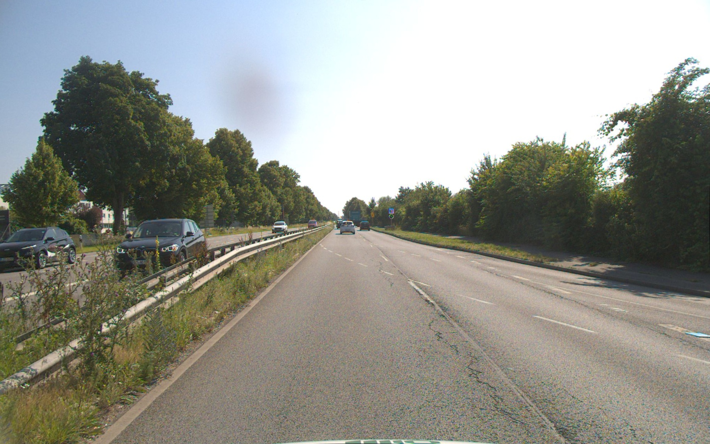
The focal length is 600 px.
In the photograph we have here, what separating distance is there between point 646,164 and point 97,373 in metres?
21.1

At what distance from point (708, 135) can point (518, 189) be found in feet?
60.3

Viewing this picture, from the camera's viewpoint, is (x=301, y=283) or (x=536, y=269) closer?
(x=301, y=283)

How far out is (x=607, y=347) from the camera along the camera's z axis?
301 inches

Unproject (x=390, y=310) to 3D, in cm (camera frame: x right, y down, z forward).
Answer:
(51, 152, 1029)

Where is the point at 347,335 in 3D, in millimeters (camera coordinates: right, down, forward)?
(-175, 1500, 8032)

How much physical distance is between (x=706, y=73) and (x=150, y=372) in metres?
21.3

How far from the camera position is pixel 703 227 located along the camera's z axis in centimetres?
1943

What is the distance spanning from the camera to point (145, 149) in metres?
56.2

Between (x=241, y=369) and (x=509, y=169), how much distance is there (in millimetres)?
34501

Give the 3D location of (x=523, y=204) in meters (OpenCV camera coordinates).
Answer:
(9.91, -0.82, 36.43)

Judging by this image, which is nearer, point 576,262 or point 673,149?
point 673,149

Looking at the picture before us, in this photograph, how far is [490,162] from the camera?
48.5 metres

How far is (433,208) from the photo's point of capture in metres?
69.0

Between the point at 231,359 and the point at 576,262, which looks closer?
the point at 231,359

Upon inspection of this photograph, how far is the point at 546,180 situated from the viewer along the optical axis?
31620mm

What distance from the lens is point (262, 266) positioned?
15684mm

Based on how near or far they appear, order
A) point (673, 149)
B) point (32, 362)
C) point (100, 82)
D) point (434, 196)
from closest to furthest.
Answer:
1. point (32, 362)
2. point (673, 149)
3. point (100, 82)
4. point (434, 196)

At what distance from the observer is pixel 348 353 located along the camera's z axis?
22.8 ft

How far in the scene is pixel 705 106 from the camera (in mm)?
20599

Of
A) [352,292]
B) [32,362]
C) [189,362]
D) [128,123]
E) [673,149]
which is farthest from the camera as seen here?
[128,123]

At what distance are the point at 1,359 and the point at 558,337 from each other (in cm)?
658

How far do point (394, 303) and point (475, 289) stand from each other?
3.44 m
